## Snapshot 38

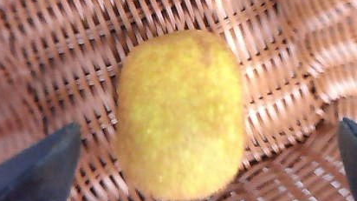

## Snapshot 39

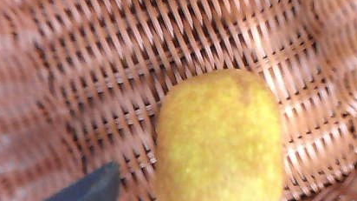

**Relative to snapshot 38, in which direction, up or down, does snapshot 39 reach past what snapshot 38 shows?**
Up.

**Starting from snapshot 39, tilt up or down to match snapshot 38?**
Down.

